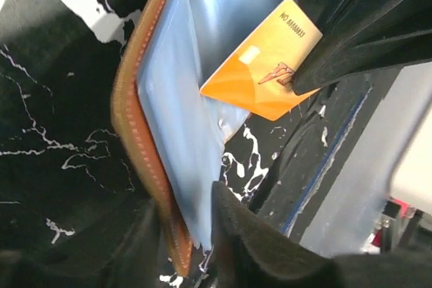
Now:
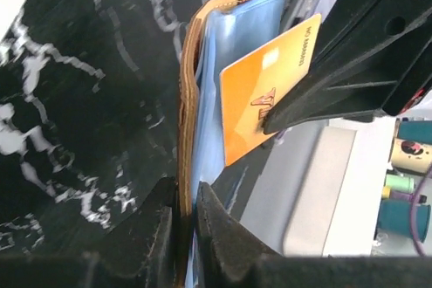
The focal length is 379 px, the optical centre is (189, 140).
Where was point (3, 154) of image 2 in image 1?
[99, 41]
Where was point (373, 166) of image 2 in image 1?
out of view
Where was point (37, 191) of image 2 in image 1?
hidden
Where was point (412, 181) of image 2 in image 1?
out of view
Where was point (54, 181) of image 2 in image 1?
hidden
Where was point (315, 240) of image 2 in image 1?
out of view
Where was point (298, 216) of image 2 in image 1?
[413, 150]
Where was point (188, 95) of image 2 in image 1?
moved
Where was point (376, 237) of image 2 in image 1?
out of view
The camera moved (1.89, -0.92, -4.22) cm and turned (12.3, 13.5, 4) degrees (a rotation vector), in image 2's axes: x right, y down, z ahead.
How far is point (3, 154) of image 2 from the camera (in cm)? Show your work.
Same point in image 1: (99, 41)
Lens distortion: small
With the camera's turn undone = (99, 41) rotated by (-12.3, -13.5, -4) degrees = (-3, 130)
Shift in y = 130 - 154 = -24 px
Pixels from centre = 130 - 140 = -10 px
Depth = (focal length · move down - pixels from centre · move ahead) / shift = (379 · (-0.92) - (-10) · (-4.22)) / (-24) = (-348.68 - 42.2) / (-24) = -390.88 / (-24) = 16.3 cm
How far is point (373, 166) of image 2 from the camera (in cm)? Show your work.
Same point in image 1: out of view, so can't triangulate
Estimated depth ≈ 235.7 cm
